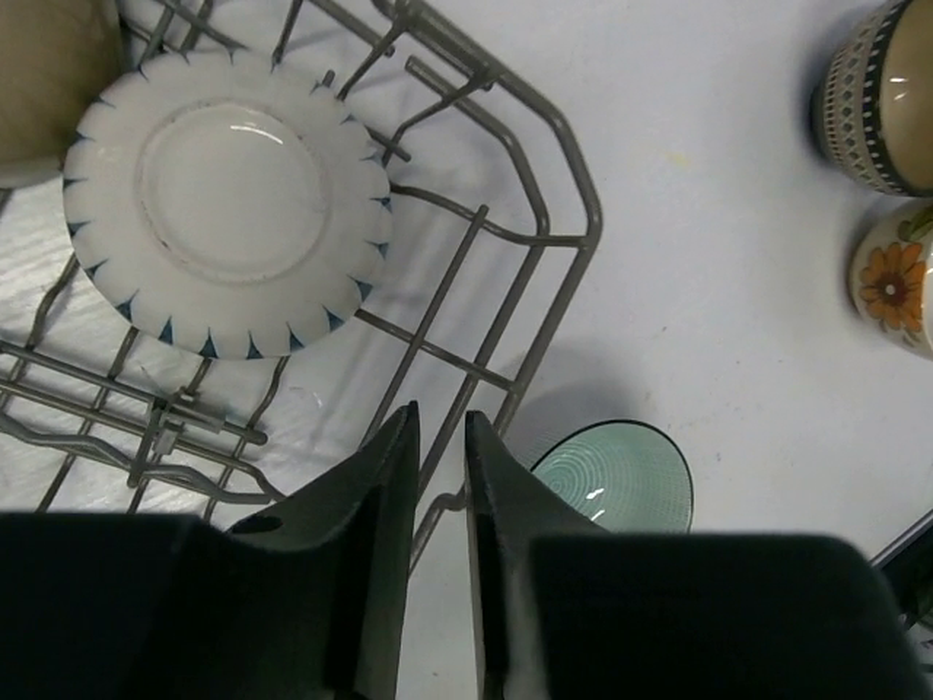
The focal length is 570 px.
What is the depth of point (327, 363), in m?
0.265
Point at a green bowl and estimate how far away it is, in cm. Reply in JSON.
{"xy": [620, 473], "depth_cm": 30.6}
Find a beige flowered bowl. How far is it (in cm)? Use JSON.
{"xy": [889, 273], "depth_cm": 35.4}
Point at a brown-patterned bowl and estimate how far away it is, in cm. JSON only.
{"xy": [872, 101], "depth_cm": 29.2}
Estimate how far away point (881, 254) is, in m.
0.361
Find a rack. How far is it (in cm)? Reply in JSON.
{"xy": [180, 422], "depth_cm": 24.3}
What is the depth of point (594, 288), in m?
0.314
